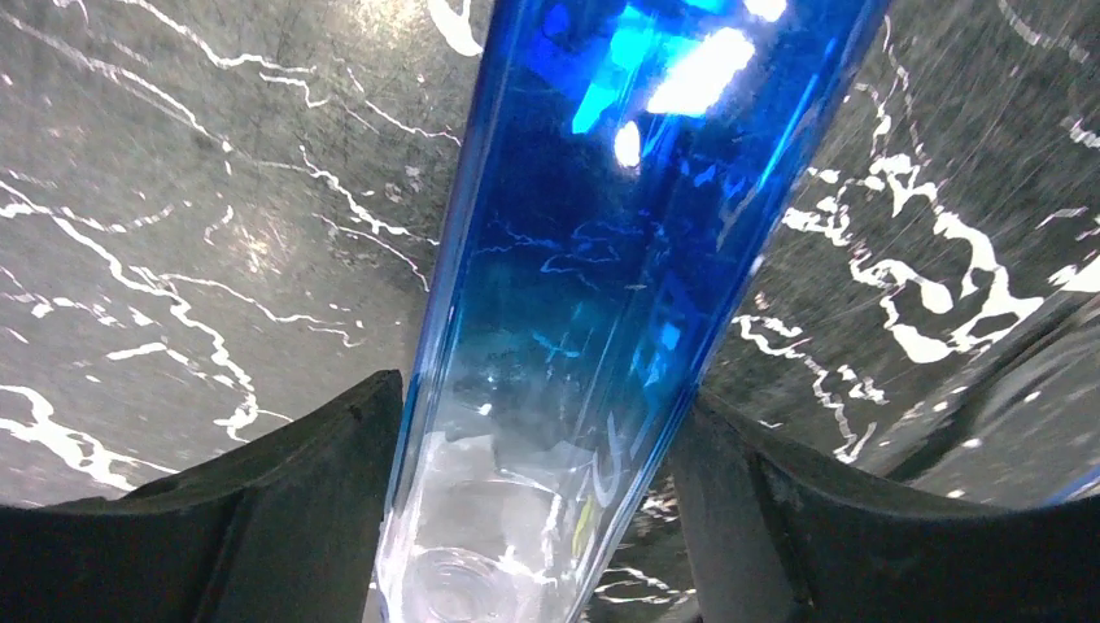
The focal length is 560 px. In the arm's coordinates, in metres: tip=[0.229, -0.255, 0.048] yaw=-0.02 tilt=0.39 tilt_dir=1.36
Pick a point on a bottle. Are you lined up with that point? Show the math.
Bottle: pixel (520, 489)
Where the gripper would land: (530, 383)
Gap right in the picture ≈ -0.004 m
Gap up in the picture ≈ -0.026 m
Picture right, in the arm's axes = (cos(yaw), sin(yaw)) = (cos(-0.02), sin(-0.02)) = (1.000, -0.020)
Picture up, in the arm's axes = (-sin(yaw), cos(yaw)) = (0.020, 1.000)
Move = gap right × picture right + gap up × picture up = -0.004 × (1.000, -0.020) + (-0.026) × (0.020, 1.000) = (-0.005, -0.026) m
Target = tip + move = (0.229, -0.255) + (-0.005, -0.026) = (0.224, -0.281) m
Length of the move = √((-0.005)² + (-0.026)²) = 0.026 m
Lined up (within 0.02 m)? 0.026 ≥ 0.02, so no
